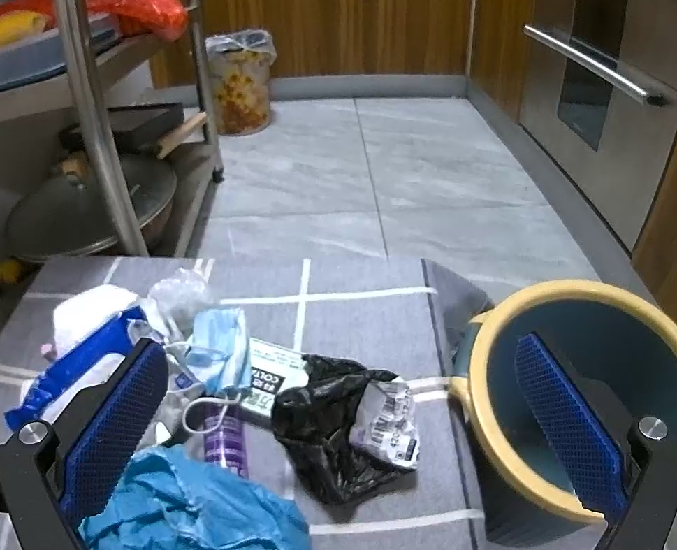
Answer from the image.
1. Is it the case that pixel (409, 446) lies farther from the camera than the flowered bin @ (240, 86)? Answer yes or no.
no
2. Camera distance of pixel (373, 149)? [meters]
1.225 m
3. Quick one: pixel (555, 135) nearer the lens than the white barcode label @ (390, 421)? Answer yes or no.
no
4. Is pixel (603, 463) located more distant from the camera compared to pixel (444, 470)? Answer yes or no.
no
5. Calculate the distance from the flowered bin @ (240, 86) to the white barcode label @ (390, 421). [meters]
1.176 m
